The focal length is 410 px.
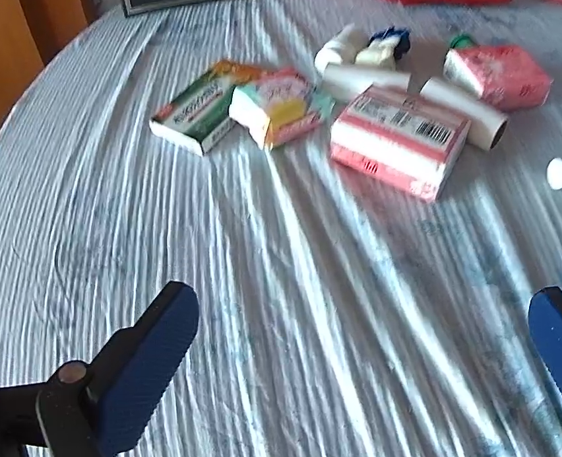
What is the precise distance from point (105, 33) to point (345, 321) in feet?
2.124

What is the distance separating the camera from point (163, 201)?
0.409 m

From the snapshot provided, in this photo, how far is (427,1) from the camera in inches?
23.11

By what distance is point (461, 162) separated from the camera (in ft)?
1.305

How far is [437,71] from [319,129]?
0.202 meters

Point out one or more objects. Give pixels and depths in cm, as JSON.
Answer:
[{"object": "pink-and-white box", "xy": [398, 142], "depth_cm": 35.3}, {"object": "green-and-white carton", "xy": [199, 115], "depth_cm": 44.7}, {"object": "white roll", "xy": [478, 116], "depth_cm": 37.9}, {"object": "pink tissue pack", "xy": [499, 76], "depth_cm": 40.1}, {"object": "striped cloth", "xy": [295, 286], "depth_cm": 34.4}]

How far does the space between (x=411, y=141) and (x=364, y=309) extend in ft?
0.516

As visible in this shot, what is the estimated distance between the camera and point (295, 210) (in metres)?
0.380

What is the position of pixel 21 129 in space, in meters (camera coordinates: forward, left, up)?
(0.506, 0.398, 0.126)

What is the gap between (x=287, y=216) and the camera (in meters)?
0.382

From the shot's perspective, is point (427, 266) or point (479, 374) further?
point (427, 266)

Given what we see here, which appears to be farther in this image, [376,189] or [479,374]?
[376,189]

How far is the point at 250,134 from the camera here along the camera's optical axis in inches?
17.61

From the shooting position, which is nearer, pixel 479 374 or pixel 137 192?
pixel 479 374

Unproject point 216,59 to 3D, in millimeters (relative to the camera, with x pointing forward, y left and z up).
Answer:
(544, 100, 238)

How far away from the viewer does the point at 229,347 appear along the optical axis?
0.319m

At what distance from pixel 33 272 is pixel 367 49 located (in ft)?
1.526

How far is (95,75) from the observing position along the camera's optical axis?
55.7 centimetres
